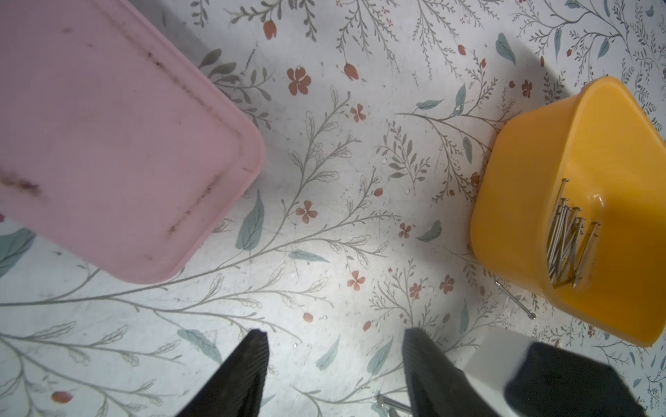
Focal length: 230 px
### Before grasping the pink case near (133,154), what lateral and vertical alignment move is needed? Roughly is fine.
left by 3 inches / up by 2 inches

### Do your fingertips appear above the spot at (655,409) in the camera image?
yes

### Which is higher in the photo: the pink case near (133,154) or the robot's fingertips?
the pink case near (133,154)

